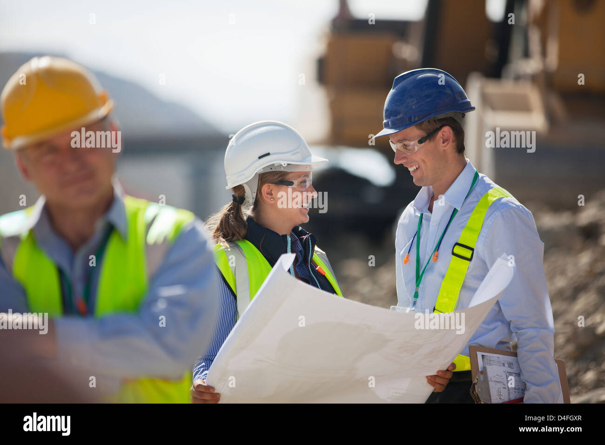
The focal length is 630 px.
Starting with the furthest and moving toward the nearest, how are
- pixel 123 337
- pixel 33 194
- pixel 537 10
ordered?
pixel 33 194 > pixel 537 10 > pixel 123 337

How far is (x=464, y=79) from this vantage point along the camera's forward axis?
40.7ft

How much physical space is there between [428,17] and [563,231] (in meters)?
5.36

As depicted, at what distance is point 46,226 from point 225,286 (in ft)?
3.32

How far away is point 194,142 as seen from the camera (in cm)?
1942

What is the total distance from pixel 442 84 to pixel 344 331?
1.38 m

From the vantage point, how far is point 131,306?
168cm

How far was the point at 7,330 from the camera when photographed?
5.13ft

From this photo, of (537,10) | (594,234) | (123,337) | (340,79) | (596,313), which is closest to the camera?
(123,337)

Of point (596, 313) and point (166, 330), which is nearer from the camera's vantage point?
point (166, 330)

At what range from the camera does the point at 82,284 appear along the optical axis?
65.8 inches

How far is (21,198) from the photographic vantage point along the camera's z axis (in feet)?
10.4

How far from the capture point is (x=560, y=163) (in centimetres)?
958

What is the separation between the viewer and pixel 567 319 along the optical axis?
6.36m

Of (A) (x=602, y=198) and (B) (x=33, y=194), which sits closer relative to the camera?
(A) (x=602, y=198)

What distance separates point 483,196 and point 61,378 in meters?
1.92

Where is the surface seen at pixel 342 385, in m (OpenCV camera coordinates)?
(0.14, 0.59, 2.28)

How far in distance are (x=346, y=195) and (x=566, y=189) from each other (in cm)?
650

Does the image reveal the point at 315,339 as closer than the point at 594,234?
Yes

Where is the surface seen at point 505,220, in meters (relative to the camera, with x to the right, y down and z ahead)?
(0.85, -0.01, 2.62)

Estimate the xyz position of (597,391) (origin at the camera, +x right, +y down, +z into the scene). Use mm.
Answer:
(2134, 1221, 4543)

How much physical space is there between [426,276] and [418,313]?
83 cm

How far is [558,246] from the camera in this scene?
8.16 meters
